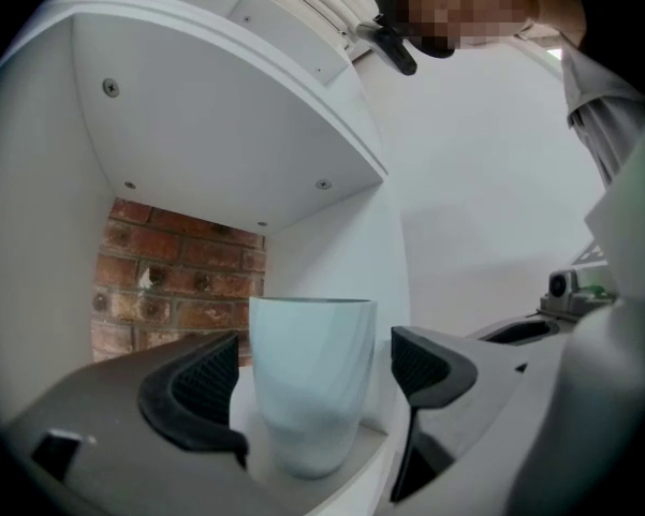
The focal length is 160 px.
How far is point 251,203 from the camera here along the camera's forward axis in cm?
17.3

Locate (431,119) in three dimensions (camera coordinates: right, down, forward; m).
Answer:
(0.396, -0.498, 0.407)

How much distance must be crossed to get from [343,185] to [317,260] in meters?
0.088

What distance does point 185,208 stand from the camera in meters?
0.175

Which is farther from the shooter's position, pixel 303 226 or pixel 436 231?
pixel 436 231

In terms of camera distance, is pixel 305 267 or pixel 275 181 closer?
pixel 275 181

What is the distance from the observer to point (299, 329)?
2.68 inches

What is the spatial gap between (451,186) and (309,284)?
0.473 meters

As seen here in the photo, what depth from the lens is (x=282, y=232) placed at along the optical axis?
250mm

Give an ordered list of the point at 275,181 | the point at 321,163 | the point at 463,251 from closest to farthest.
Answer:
the point at 321,163, the point at 275,181, the point at 463,251

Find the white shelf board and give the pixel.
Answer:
(380, 438)

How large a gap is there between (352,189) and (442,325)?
408mm

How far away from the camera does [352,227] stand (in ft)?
0.512

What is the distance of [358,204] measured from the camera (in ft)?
0.501

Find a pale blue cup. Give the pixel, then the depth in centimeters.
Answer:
[309,379], 6.4 centimeters

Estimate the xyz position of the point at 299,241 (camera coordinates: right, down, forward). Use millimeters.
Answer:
(-30, -22, 215)

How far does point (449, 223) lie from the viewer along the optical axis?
361 mm

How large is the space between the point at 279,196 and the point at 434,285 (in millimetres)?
417

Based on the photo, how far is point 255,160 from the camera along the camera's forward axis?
111 mm
